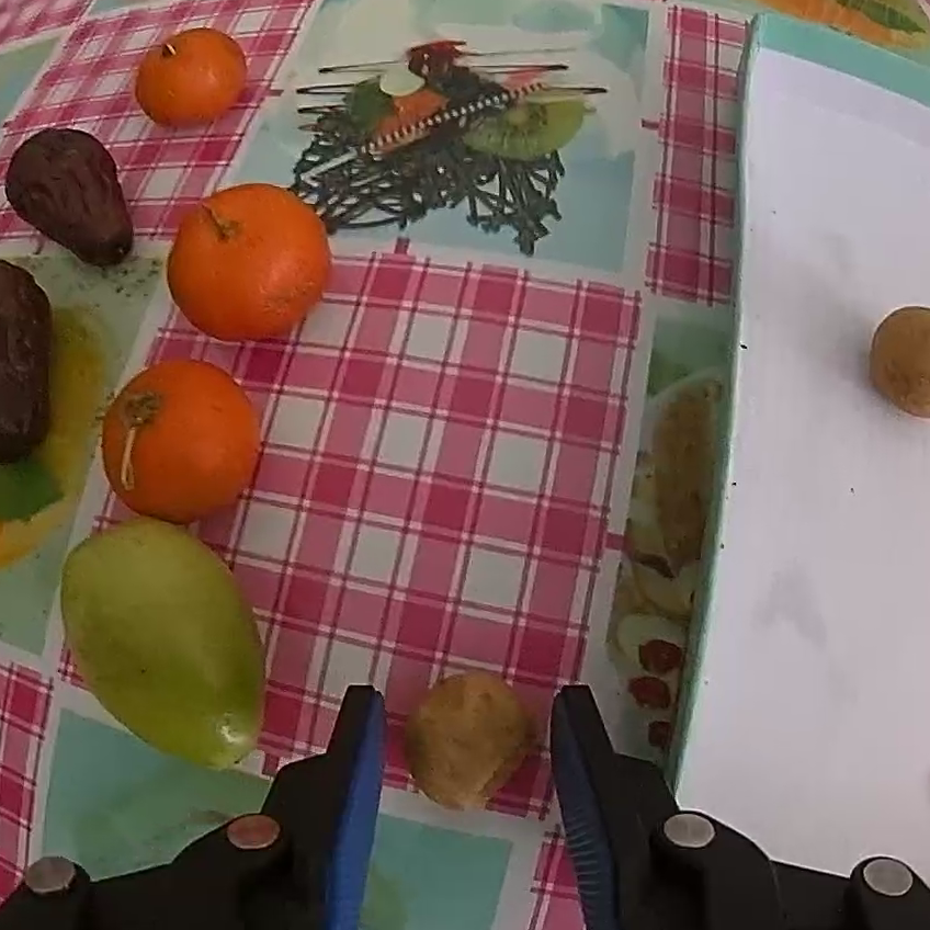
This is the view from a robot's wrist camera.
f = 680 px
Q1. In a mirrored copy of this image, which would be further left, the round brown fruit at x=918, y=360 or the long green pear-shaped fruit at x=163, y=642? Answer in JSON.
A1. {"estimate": "the round brown fruit"}

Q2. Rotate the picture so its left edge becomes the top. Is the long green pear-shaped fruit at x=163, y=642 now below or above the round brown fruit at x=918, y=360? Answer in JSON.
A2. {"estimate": "above"}

